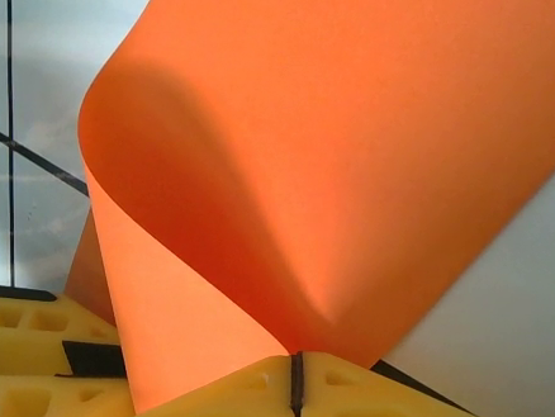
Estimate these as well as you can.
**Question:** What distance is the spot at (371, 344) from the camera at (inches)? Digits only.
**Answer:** 3.7

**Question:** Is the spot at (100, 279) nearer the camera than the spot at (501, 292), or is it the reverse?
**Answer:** spot at (501, 292)

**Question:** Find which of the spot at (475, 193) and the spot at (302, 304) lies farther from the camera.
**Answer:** spot at (302, 304)

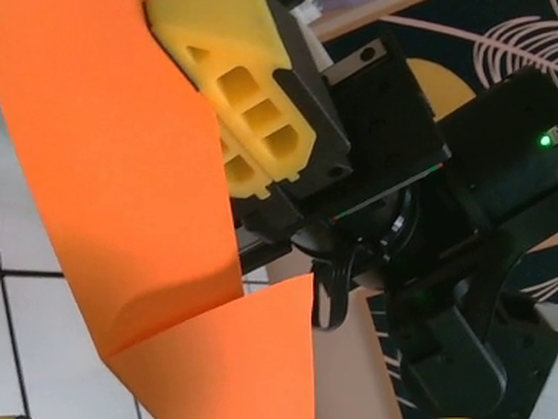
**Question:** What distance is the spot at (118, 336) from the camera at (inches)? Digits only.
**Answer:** 4.3

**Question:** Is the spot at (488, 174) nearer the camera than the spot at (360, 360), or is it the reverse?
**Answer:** spot at (488, 174)

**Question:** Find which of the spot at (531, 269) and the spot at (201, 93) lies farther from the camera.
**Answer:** spot at (531, 269)

